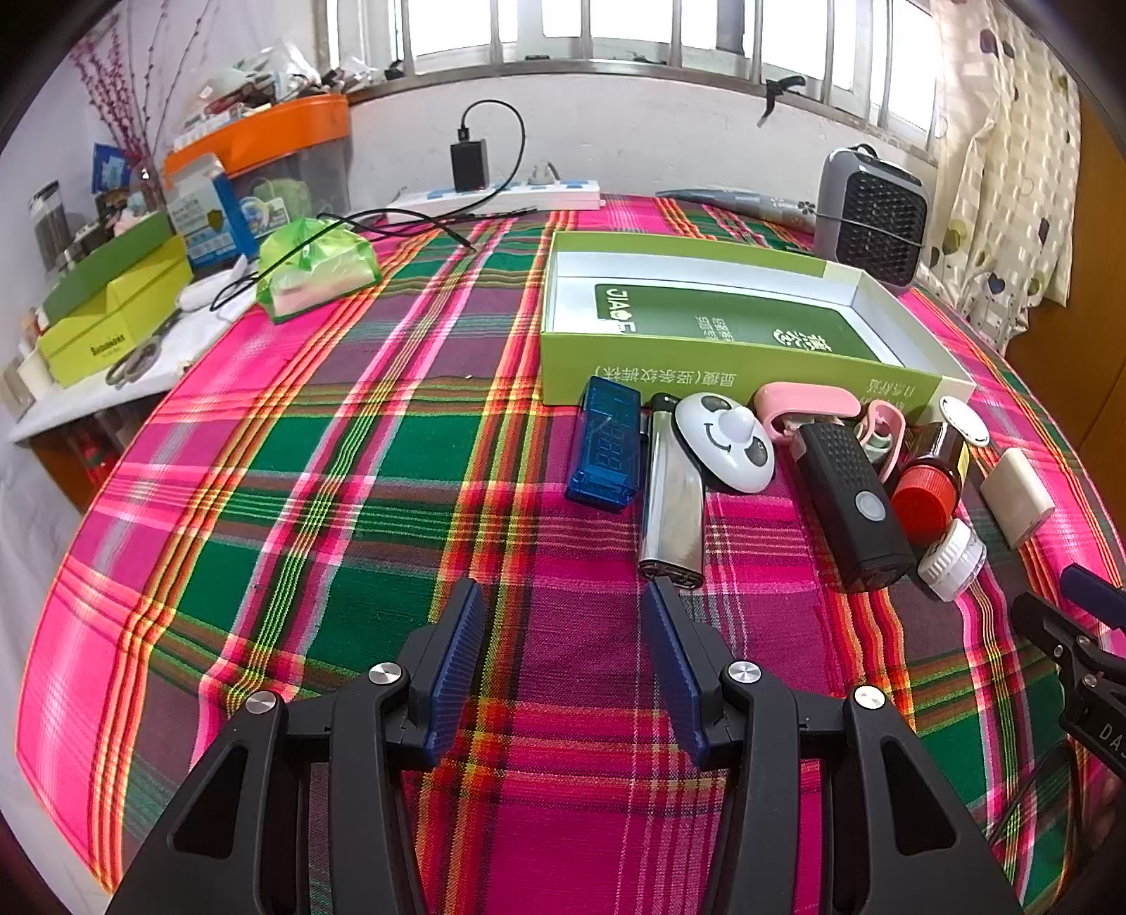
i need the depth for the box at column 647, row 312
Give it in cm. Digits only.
24.2
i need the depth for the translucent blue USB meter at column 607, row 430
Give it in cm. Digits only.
15.3
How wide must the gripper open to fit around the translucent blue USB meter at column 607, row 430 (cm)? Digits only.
2.5
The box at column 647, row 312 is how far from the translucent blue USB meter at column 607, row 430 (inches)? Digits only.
4.9
